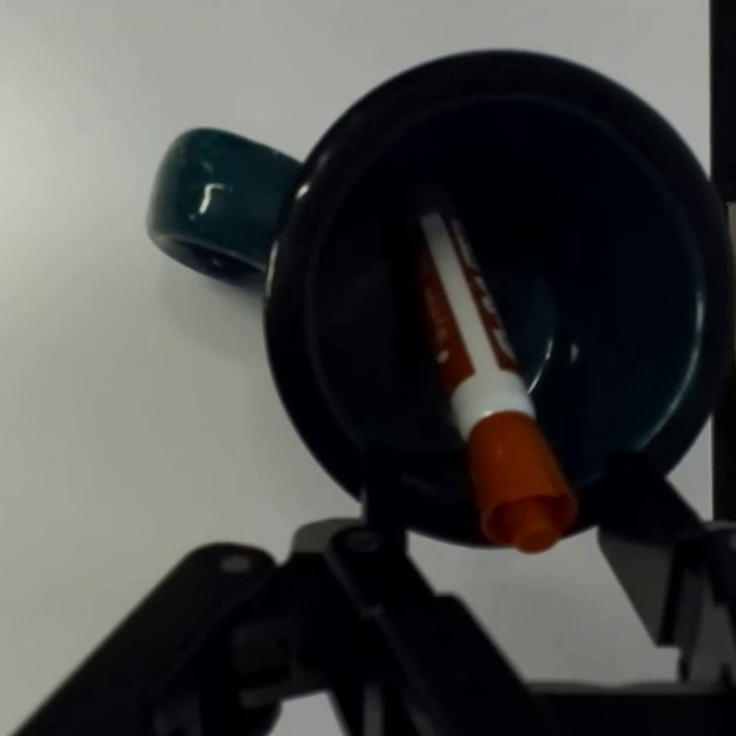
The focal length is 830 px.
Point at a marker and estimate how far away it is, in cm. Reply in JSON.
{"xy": [519, 484], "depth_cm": 16.5}
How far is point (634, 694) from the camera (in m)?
0.096
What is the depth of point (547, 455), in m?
0.173
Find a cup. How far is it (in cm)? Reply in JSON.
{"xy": [564, 167], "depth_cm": 20.8}
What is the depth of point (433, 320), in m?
0.208
